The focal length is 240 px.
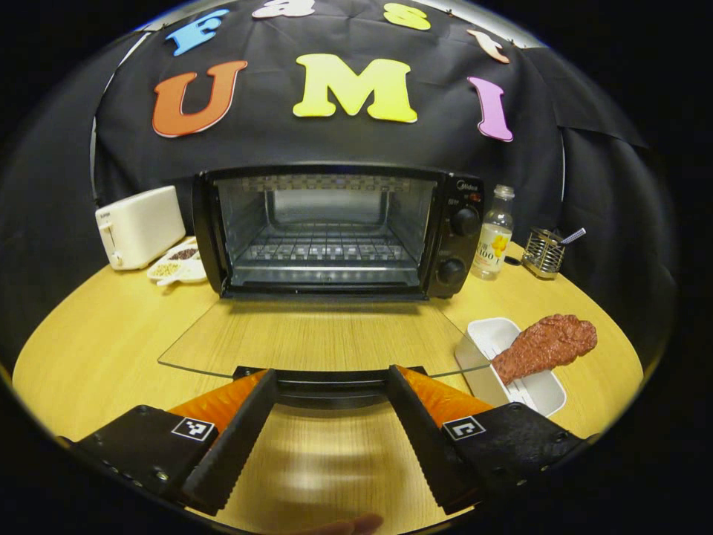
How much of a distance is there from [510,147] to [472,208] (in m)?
0.634

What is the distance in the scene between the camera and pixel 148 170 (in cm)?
42.1

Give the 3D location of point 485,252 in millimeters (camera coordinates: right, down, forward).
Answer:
(222, -30, 364)

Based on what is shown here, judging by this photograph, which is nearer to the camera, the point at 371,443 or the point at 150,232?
the point at 371,443

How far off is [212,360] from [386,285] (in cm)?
22.4

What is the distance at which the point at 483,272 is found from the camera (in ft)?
1.247

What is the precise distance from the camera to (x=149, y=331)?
0.211 metres

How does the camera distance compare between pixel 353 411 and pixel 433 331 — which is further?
pixel 433 331

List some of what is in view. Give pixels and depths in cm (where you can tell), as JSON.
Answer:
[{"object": "white tray", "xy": [489, 351]}, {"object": "lowered glass door", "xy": [314, 334]}, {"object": "dark handle", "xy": [330, 381], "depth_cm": 14.0}]

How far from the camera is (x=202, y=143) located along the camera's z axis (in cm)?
43.9

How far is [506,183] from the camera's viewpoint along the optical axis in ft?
2.040

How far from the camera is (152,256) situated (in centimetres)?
35.2

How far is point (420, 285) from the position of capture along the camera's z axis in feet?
0.958

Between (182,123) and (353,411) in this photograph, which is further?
(182,123)

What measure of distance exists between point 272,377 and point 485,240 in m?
0.379

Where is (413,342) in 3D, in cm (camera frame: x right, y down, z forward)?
(6.5, 9.4, 25.0)

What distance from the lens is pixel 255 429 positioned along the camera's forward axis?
0.083 m

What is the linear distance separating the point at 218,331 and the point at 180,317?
72 millimetres
